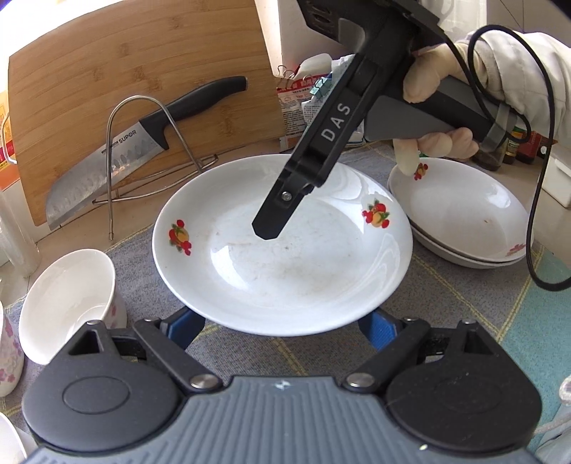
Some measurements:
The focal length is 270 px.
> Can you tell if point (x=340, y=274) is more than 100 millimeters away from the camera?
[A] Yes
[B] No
A
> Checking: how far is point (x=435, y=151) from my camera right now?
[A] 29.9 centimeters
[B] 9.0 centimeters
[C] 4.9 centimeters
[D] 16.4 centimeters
D
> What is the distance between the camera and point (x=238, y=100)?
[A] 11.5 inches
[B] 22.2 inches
A
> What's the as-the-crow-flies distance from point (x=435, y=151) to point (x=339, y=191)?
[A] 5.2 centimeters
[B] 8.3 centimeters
B
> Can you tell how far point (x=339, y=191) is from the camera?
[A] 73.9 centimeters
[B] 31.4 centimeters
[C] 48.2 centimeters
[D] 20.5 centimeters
D
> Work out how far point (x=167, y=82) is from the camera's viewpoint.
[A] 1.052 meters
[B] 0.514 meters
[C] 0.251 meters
C
